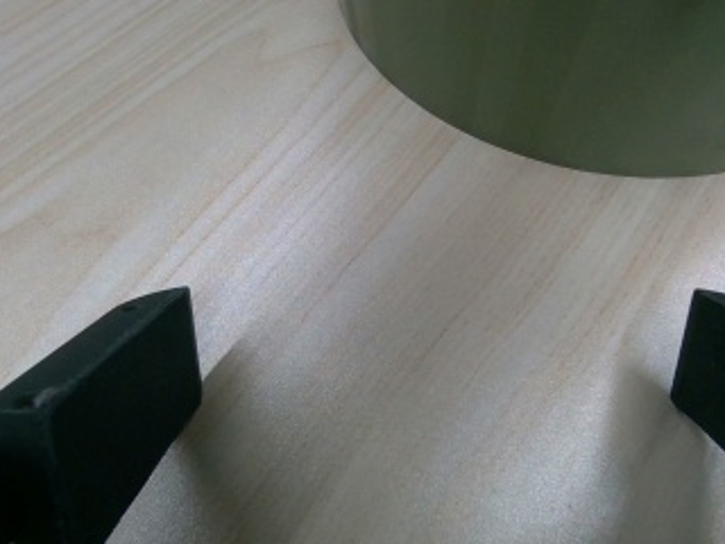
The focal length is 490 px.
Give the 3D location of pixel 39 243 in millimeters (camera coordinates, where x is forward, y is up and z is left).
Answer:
(120, 7, 76)

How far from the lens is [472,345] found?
4.03 inches

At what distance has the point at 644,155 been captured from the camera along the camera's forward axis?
0.366ft

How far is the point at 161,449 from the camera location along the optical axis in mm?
74

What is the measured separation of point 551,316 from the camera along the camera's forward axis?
0.104m

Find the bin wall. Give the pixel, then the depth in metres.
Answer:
(615, 78), 0.094 metres

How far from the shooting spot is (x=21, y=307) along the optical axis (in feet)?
0.369

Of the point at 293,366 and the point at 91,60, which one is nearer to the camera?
the point at 293,366

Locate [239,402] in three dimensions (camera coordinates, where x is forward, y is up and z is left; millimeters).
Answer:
(100, -26, 24)

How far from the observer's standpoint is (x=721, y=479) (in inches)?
3.45

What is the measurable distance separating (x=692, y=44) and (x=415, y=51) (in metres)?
0.059

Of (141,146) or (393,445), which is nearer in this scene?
(393,445)

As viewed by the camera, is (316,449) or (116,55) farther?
(116,55)

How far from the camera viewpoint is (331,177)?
0.124 meters

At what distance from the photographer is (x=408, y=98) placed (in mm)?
135

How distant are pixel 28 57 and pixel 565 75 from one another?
14.9 centimetres

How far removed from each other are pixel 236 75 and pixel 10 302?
81mm

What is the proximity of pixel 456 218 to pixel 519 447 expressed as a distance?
5.3cm
